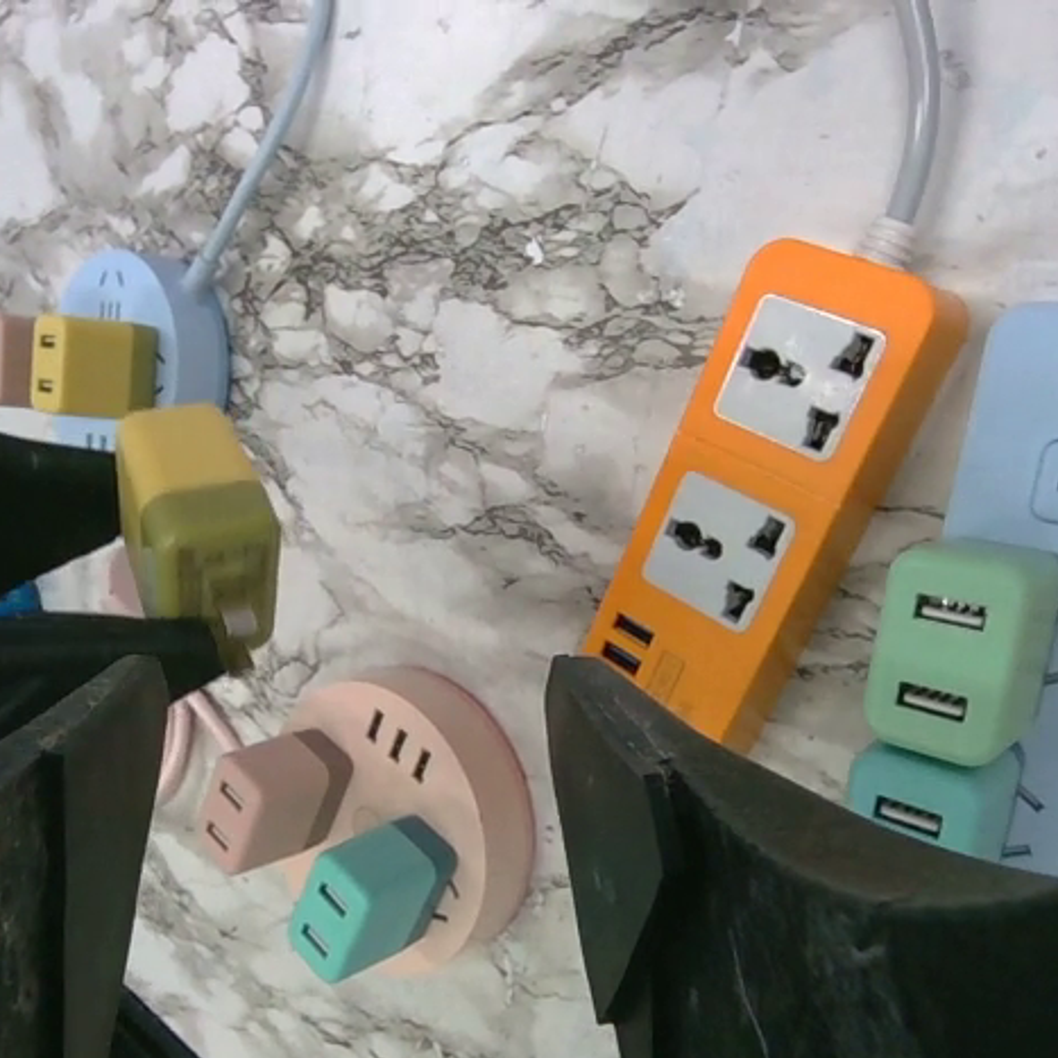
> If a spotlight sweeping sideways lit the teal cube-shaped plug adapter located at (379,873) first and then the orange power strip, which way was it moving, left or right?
right
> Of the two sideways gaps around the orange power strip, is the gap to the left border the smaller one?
no
